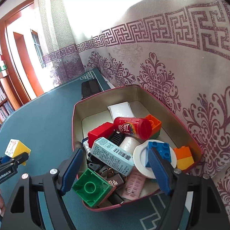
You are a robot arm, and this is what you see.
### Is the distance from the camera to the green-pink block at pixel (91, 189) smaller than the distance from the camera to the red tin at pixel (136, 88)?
yes

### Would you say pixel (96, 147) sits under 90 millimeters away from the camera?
no

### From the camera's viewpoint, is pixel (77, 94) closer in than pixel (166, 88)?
no

